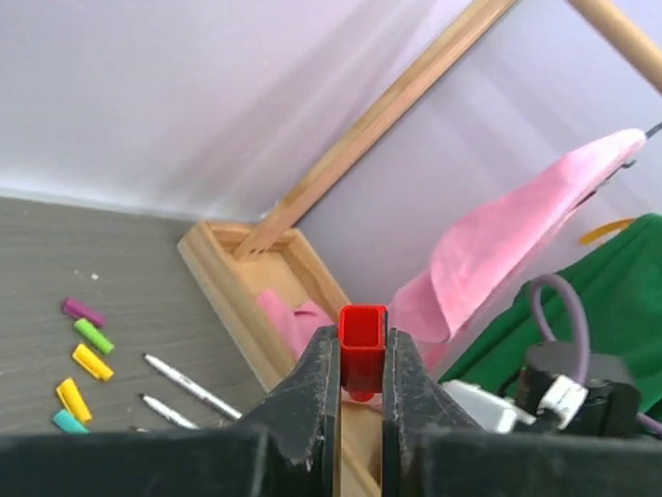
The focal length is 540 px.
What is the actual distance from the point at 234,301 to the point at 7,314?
0.833 feet

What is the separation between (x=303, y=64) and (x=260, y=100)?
2.92 inches

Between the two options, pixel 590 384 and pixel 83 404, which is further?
pixel 83 404

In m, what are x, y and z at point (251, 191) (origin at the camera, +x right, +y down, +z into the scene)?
(-0.126, -0.090, 0.879)

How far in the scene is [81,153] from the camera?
628mm

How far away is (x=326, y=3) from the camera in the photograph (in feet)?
2.169

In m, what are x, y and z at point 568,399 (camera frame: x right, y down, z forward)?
(0.115, 0.073, 0.247)

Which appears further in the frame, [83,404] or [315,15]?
[315,15]

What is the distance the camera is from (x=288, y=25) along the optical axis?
0.657m

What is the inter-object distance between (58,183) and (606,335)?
62.6 centimetres

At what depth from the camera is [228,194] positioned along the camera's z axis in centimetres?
84.9

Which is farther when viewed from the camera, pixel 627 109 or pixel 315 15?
pixel 627 109

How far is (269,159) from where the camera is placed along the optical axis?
0.837 metres

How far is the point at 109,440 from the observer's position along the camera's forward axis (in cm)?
3.4

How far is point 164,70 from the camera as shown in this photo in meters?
0.607

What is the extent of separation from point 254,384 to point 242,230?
0.759ft

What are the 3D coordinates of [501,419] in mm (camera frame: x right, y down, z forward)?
(82, 82, 248)

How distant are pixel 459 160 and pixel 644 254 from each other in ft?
1.159

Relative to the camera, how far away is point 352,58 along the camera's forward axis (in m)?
0.767

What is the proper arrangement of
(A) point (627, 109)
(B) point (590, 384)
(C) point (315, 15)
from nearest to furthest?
(B) point (590, 384)
(C) point (315, 15)
(A) point (627, 109)

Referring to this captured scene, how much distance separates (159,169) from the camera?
2.364 feet

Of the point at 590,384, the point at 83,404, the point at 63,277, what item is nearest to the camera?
the point at 590,384

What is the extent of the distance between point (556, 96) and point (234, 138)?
18.47 inches
